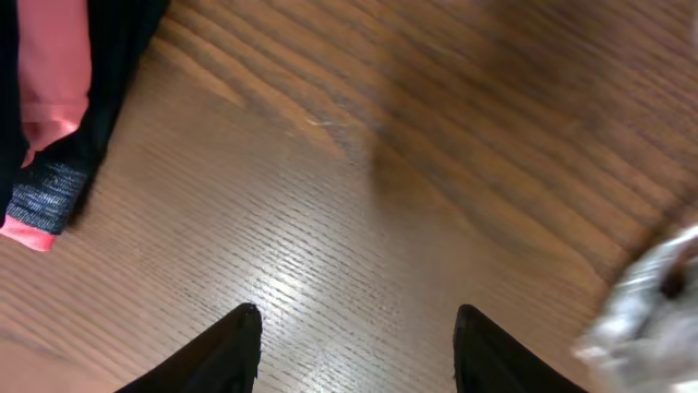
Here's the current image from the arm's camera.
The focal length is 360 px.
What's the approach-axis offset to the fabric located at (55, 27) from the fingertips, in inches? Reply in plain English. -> Still 3.3 inches.
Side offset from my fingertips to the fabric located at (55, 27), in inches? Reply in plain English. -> Best guess: 4.6 inches left.
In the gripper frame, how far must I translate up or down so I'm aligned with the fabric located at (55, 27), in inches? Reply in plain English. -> Moving 2.8 inches up aligns it.
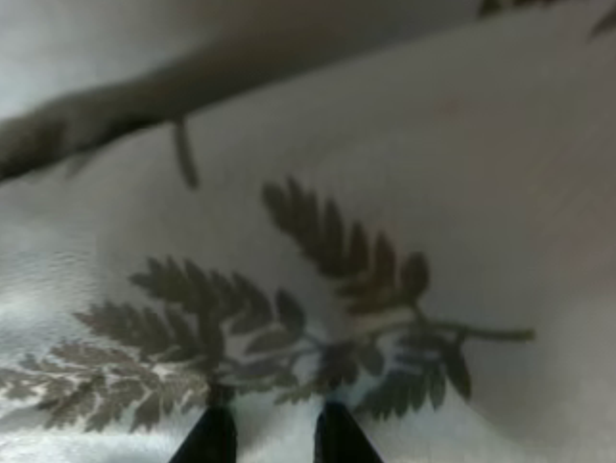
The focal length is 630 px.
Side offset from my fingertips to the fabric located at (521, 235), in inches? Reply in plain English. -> Best guess: 1.2 inches right.
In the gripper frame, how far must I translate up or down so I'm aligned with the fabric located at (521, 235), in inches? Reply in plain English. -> Moving 1.5 inches up aligns it.
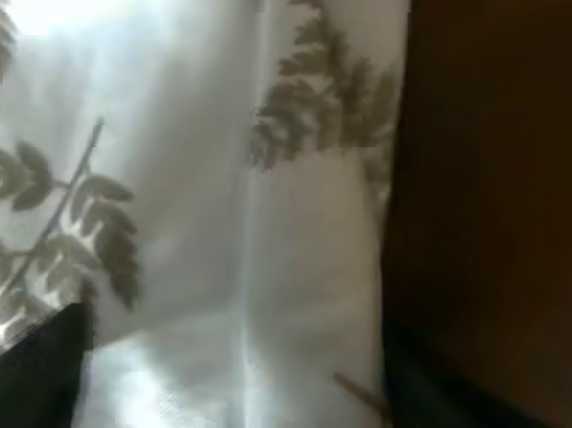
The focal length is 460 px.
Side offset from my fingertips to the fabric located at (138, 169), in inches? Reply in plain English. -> Best guess: 0.6 inches left.
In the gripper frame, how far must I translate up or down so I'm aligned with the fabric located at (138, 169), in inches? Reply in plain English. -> Moving 1.4 inches up aligns it.
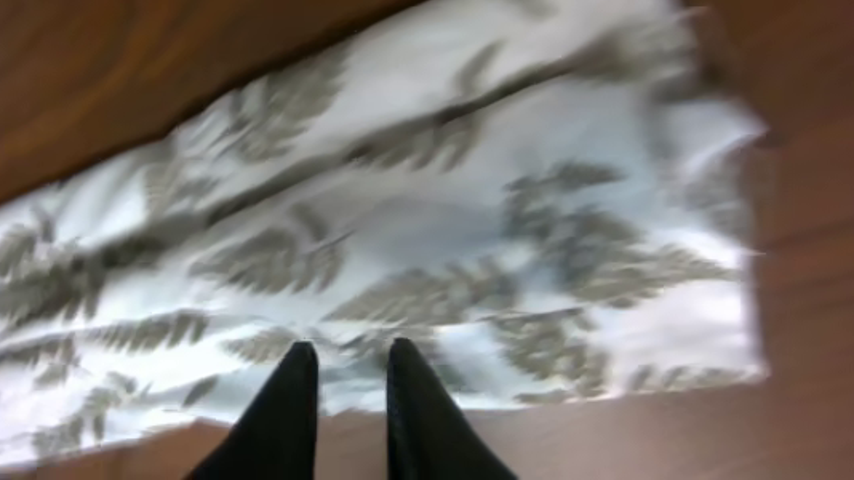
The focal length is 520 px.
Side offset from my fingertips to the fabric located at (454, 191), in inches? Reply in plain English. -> Best guess: 2.0 inches right.
